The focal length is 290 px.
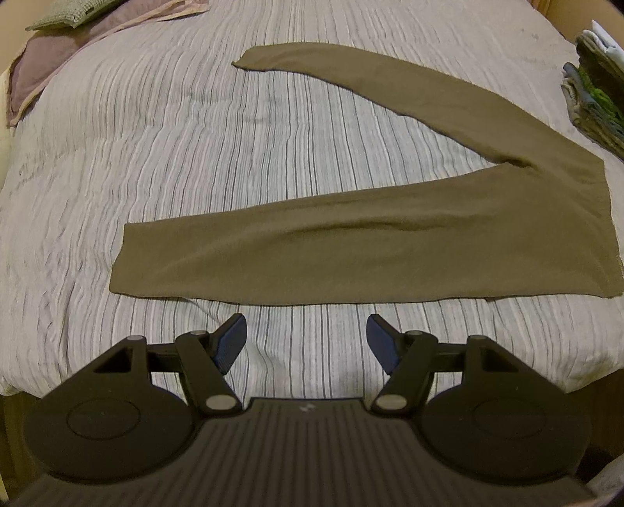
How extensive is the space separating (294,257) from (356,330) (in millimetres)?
111

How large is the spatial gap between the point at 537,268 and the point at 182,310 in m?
0.469

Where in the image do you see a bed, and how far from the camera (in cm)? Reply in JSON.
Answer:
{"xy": [163, 129], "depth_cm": 42.8}

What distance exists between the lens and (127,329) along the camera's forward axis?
31.9 centimetres

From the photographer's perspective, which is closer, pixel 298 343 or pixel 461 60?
pixel 298 343

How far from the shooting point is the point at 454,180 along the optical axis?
14.55 inches

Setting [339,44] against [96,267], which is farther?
[339,44]

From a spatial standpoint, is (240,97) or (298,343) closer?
(298,343)

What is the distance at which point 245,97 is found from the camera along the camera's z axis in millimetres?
448

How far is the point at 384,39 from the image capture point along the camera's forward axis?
0.500 meters

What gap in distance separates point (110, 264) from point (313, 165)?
12.86 inches

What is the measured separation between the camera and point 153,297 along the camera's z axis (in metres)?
0.331

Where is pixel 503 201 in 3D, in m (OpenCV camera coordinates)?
(0.282, -0.087, 0.353)

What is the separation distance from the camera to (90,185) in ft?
1.340

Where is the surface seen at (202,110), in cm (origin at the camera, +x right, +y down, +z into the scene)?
(-19.2, -26.7, 44.0)

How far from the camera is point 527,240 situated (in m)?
0.329

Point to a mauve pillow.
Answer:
[51, 58]

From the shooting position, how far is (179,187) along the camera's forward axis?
1.257ft

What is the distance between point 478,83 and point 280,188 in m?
0.478
